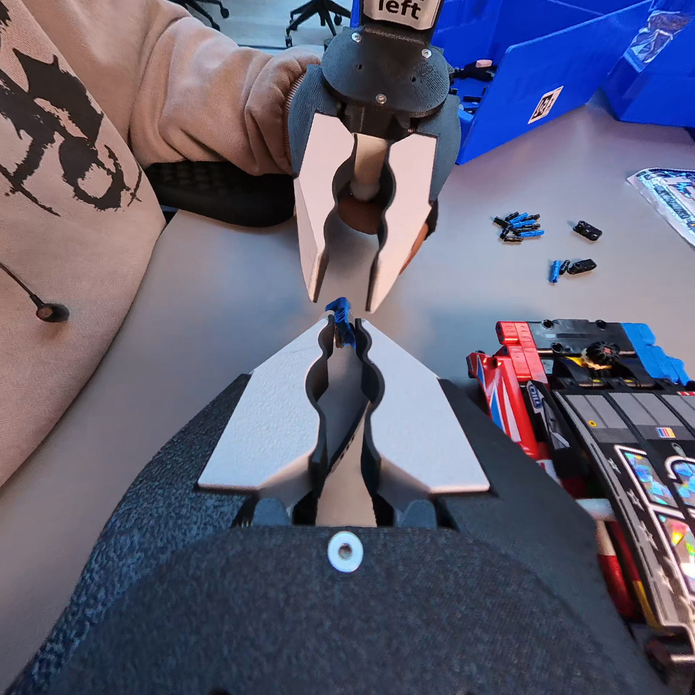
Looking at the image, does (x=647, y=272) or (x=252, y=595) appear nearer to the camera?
(x=252, y=595)

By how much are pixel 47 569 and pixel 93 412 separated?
8.5 cm

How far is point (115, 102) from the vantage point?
25.9 cm

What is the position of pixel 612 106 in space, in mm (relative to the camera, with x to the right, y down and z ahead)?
(366, -333, 403)

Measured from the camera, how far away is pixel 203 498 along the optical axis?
6.1 centimetres

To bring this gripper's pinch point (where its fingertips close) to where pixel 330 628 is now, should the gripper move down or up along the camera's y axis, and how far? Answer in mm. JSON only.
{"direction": "down", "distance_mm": 54}

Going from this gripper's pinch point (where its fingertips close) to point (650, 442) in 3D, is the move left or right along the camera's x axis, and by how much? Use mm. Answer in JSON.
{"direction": "right", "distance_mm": 127}

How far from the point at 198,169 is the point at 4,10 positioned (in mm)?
135

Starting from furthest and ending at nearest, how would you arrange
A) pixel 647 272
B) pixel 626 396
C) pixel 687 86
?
pixel 687 86, pixel 647 272, pixel 626 396

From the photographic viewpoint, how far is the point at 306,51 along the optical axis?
24.3 centimetres

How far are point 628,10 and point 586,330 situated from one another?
0.39 meters

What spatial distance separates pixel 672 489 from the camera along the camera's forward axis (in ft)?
0.36

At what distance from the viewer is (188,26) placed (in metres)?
0.26

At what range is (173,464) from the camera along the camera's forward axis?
0.222 ft

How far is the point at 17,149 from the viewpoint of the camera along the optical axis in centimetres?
17.9

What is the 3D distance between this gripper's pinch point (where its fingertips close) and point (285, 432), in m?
0.09

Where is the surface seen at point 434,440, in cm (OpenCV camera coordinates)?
(2.2, 2.4, 7.4)

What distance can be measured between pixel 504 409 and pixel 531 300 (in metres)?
0.14

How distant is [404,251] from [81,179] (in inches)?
9.70

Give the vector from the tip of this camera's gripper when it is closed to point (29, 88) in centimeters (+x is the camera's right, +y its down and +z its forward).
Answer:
(-20.4, -15.2, 3.4)

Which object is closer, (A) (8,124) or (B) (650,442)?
(B) (650,442)

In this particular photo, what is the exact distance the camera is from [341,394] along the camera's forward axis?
0.664 ft

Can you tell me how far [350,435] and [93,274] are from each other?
0.22 meters

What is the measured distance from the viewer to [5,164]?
0.568ft

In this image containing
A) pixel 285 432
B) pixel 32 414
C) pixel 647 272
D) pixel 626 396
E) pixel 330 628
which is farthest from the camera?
pixel 647 272

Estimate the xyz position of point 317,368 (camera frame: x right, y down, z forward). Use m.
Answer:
(-0.010, 0.007, 0.101)

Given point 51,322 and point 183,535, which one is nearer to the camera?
point 183,535
